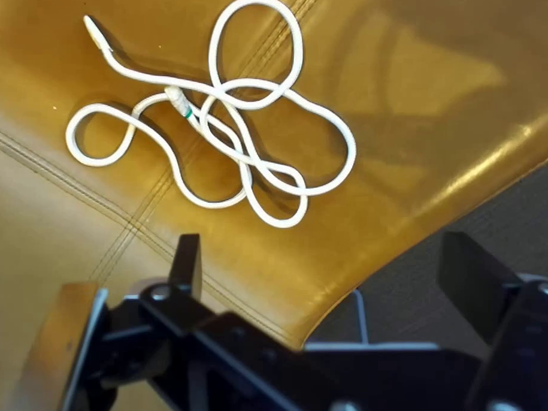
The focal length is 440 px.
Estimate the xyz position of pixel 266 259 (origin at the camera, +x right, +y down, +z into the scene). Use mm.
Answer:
(-7, 51, 419)

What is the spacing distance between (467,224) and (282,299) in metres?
1.021

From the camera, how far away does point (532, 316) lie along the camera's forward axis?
10.3 centimetres

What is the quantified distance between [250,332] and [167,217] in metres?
0.324

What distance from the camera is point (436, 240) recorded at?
130.2 cm

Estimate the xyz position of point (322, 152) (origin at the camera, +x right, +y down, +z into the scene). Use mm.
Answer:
(40, -44, 368)

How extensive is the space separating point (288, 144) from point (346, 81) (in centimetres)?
6.8

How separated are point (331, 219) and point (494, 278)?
0.867 feet

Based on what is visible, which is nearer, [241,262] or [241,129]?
[241,129]

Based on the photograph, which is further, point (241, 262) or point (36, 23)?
point (241, 262)

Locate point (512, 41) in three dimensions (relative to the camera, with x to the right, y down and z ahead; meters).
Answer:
(0.165, -0.115, 0.318)

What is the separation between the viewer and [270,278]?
42.5 cm

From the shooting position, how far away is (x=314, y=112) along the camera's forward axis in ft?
1.147

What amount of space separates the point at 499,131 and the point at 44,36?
1.188 feet

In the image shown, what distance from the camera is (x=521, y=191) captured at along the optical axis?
123.5 cm

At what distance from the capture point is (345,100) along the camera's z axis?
347 mm

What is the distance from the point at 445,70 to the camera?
1.085 ft

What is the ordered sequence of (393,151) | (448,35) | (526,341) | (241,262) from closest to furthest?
(526,341), (448,35), (393,151), (241,262)

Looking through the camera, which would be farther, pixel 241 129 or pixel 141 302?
pixel 241 129

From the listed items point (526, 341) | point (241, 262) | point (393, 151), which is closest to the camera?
point (526, 341)

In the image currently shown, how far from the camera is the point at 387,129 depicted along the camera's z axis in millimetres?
355

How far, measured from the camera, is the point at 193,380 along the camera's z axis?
97mm

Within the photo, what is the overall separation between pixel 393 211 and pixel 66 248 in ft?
0.941
